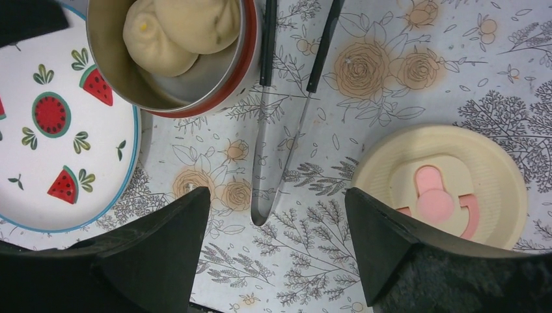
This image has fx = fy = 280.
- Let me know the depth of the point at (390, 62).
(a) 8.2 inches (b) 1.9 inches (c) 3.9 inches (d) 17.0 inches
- a
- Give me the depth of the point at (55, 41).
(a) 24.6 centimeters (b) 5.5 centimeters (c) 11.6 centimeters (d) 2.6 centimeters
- a
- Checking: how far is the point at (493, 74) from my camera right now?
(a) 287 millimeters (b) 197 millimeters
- b
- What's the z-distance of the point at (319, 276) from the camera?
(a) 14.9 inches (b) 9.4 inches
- b
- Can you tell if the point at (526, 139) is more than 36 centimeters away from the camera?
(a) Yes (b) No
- b
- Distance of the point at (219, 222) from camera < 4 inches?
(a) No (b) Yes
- a
